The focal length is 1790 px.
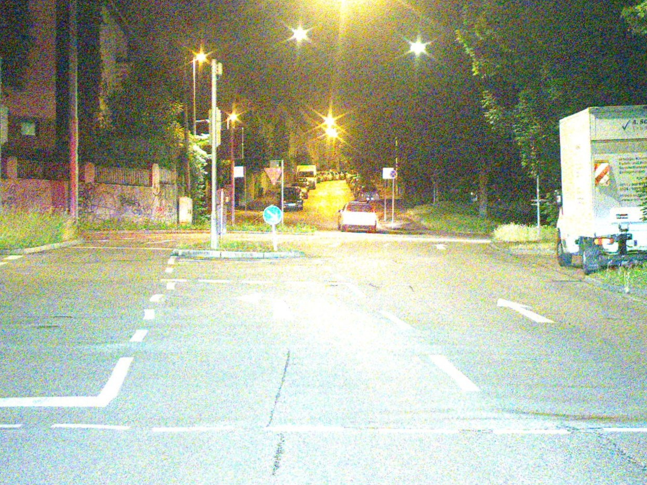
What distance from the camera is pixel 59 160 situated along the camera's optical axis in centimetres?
6854

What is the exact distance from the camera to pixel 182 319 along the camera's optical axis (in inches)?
822

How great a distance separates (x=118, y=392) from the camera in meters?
13.6

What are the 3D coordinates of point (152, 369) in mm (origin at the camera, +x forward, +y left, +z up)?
(15181, 1446, -1062)

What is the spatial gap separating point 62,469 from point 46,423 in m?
2.01

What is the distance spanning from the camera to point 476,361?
1642cm

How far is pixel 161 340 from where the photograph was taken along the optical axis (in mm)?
17814

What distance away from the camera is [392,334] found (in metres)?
19.3

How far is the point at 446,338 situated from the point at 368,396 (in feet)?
17.5

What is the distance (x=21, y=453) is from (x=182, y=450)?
95 cm

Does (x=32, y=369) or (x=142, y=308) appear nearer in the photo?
(x=32, y=369)

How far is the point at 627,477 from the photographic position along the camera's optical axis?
9.75 m

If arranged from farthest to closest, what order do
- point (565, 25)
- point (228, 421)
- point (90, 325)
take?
point (565, 25), point (90, 325), point (228, 421)

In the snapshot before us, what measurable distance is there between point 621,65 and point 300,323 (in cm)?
2358

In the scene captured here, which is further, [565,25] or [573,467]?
[565,25]

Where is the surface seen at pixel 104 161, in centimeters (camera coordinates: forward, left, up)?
(7007, 851, 315)

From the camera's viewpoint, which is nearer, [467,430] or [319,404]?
[467,430]

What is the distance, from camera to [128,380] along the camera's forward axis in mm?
14352

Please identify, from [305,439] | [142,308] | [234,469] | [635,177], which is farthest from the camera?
[635,177]

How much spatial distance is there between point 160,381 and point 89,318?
6433 mm

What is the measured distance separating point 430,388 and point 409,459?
361 cm

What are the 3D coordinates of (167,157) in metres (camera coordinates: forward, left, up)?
(73.96, 6.42, 3.49)

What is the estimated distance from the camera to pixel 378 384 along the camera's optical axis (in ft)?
47.4
